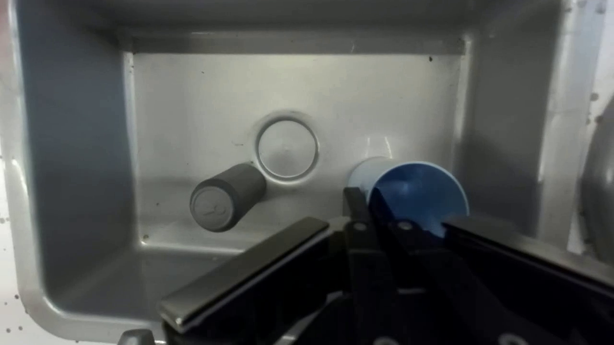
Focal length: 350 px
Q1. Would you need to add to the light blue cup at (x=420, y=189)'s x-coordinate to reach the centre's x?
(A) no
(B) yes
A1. A

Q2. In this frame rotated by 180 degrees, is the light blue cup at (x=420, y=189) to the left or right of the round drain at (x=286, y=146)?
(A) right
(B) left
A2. B

